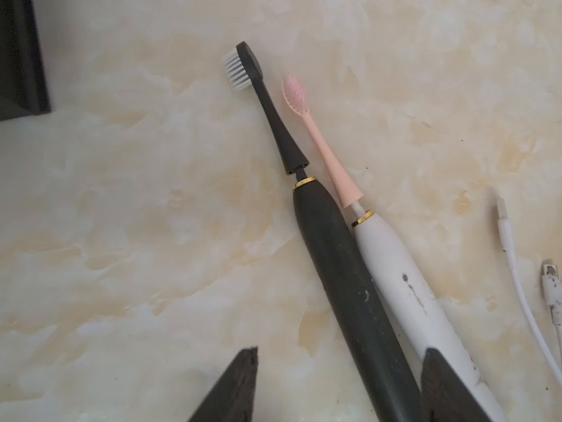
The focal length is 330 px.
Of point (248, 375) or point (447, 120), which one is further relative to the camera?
point (447, 120)

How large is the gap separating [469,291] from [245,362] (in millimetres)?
150

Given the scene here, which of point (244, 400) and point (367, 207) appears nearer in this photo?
point (244, 400)

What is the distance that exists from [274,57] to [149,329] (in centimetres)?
15.2

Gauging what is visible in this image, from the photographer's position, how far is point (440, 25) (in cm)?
20.5

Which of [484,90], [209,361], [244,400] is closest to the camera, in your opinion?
[244,400]

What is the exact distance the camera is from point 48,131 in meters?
0.191

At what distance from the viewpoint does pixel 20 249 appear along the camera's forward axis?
0.606 ft

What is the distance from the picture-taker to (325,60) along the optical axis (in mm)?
199

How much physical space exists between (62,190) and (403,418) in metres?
0.195

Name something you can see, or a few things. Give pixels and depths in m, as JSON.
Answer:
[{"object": "black toothbrush", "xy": [343, 283], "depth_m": 0.164}, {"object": "white toothbrush", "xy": [404, 287], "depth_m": 0.163}]

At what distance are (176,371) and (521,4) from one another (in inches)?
12.25

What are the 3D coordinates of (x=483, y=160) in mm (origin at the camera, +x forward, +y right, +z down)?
(194, 130, -30)

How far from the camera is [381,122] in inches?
7.69

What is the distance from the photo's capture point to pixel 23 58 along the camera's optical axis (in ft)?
0.619

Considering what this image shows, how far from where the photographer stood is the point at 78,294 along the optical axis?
183 millimetres

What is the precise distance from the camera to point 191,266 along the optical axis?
0.185 meters

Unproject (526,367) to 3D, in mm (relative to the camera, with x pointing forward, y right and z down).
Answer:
(180, 143, 85)
